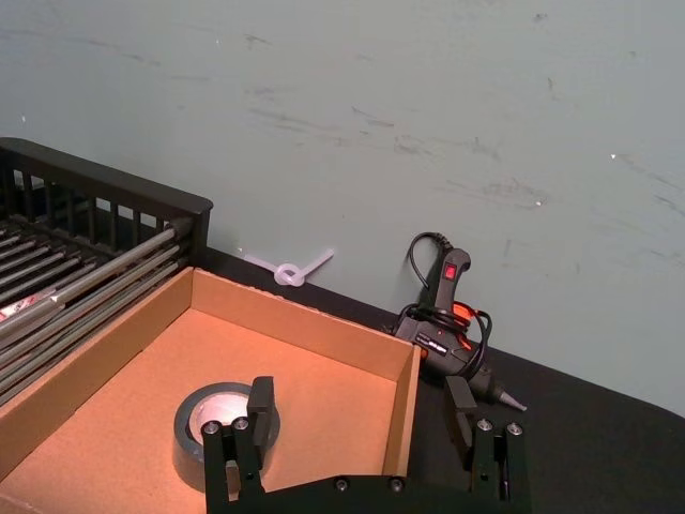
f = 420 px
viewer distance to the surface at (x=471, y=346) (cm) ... 34.5
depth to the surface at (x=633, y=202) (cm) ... 32.2
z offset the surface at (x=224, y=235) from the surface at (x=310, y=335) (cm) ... 10.7
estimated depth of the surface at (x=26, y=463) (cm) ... 22.2
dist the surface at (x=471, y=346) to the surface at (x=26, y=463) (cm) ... 30.2
